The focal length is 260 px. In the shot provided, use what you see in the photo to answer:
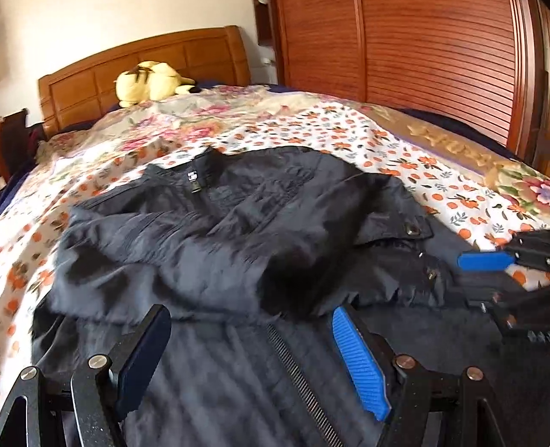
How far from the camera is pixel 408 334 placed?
0.186 m

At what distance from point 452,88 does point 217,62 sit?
57.53 inches

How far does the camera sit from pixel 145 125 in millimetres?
1050

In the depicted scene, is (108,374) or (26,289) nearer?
(108,374)

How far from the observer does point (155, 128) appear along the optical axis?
961mm

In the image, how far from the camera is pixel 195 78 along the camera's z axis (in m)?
1.497

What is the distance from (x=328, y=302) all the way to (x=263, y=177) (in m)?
0.280

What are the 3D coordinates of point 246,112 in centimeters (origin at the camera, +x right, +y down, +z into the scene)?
(-10.4, -43.6, 96.4)

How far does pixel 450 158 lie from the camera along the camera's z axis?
0.493 meters

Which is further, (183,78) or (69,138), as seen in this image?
(183,78)

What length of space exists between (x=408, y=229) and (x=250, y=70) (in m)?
1.910

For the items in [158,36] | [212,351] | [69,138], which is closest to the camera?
[212,351]

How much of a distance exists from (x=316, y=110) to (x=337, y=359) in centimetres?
78.4

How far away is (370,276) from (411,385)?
6.60 inches

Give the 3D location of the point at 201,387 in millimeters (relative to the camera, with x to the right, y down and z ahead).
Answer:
(-52, 120, 160)

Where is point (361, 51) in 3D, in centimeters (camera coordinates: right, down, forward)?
(38.3, -73.6, 90.8)

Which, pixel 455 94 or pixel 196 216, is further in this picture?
pixel 455 94

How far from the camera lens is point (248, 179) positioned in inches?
17.53

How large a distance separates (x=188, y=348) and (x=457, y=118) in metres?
0.943

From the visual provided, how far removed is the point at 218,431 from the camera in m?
0.129

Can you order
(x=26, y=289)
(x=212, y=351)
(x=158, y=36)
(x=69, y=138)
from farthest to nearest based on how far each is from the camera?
(x=158, y=36)
(x=69, y=138)
(x=26, y=289)
(x=212, y=351)

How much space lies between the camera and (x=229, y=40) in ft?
4.942

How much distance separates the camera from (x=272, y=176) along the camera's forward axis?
1.434ft
